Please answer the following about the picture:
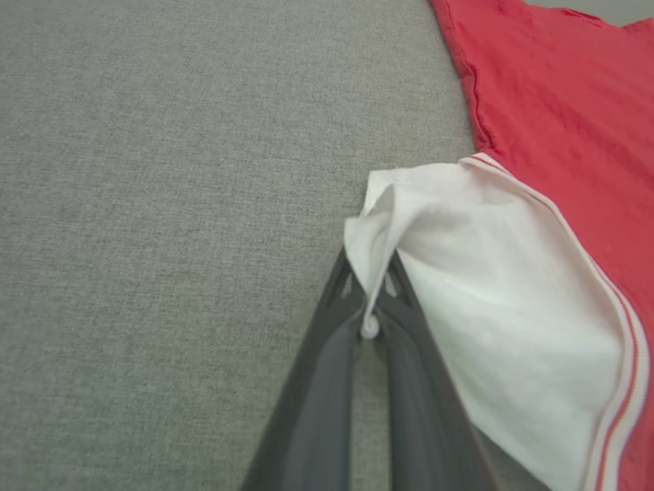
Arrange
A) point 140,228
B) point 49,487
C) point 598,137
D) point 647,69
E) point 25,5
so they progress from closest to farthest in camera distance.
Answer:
point 49,487, point 140,228, point 598,137, point 25,5, point 647,69

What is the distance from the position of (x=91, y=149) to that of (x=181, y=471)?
14.3 cm

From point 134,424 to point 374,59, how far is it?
0.764 ft

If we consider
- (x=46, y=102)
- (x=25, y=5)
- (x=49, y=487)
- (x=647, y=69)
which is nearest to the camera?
(x=49, y=487)

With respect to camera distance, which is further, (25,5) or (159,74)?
(25,5)

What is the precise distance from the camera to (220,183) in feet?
0.566

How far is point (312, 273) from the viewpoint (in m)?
0.155

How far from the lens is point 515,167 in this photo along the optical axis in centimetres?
18.9

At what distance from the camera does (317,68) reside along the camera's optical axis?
22.4 cm

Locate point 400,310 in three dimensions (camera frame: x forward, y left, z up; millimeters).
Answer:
(79, -16, -14)

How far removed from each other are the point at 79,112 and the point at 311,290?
0.491ft

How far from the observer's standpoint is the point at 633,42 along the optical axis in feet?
1.033

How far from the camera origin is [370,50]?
242mm

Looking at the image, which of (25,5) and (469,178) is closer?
(469,178)

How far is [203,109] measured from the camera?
0.642 feet

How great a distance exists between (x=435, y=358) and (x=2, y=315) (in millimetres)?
152

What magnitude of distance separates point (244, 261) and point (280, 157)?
2.29 inches

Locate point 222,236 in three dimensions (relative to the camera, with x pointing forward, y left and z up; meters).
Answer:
(0.159, 0.044, 0.004)

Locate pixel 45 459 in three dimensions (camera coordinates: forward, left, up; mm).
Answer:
(122, 88, -67)

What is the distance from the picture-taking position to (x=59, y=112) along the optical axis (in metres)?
0.187

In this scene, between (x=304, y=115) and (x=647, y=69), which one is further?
(x=647, y=69)

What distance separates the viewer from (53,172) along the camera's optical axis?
0.551 ft

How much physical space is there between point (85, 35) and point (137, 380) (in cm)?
21.5
